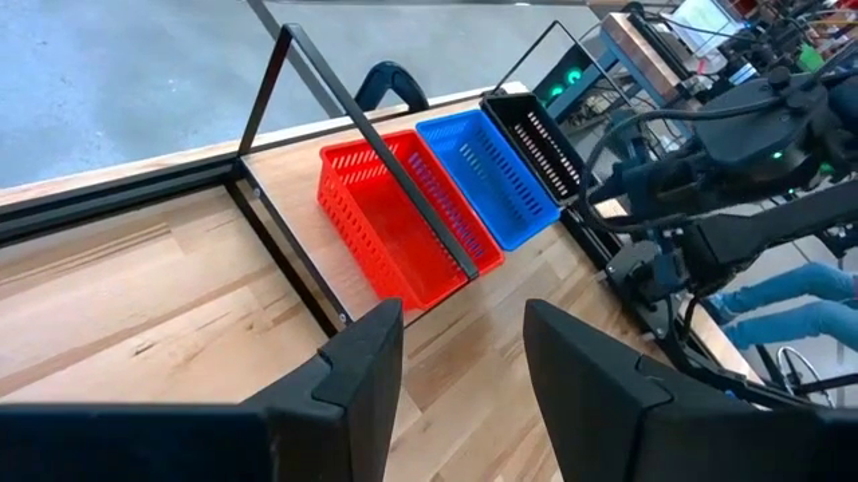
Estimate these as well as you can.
> Give the along-axis distance from the fingertip plane to the red basket at (377, 208). Give it in meters.
0.321
> Quick one: lateral offset from the jaws to the blue basket at (504, 193)? Give it in meters. Count right as positive.
0.073
> left or right to line up w/ the red basket at (377, 208)?
left
